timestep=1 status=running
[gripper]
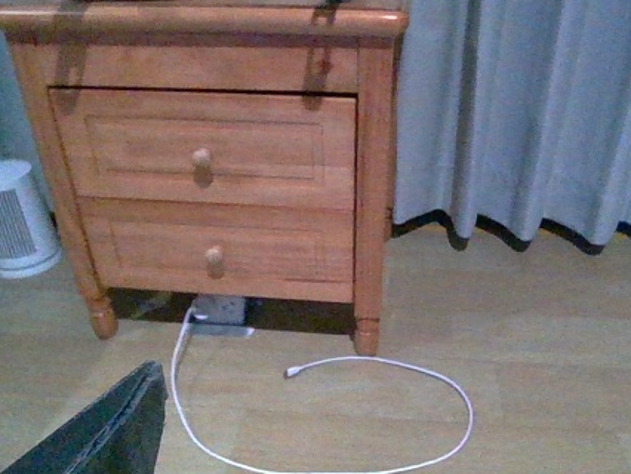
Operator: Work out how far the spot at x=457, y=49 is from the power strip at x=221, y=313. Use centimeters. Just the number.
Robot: 56.8
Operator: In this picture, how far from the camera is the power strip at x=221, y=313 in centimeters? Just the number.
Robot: 96.4
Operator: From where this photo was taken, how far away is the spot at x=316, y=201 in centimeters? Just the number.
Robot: 75.9
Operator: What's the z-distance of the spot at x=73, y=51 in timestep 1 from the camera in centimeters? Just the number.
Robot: 70.0
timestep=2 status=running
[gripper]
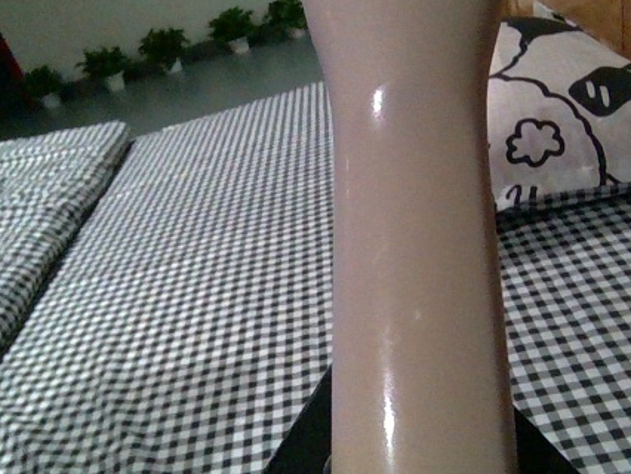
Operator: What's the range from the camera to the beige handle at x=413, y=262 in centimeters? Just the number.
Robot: 7.8
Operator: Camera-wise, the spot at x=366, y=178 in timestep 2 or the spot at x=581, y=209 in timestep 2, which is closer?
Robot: spot at x=366, y=178 in timestep 2
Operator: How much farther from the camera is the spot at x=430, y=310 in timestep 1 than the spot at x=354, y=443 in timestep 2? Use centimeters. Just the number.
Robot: 93.6
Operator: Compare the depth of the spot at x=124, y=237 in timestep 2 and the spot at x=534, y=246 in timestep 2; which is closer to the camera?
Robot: spot at x=534, y=246 in timestep 2
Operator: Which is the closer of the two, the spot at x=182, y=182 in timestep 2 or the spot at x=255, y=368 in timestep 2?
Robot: spot at x=255, y=368 in timestep 2
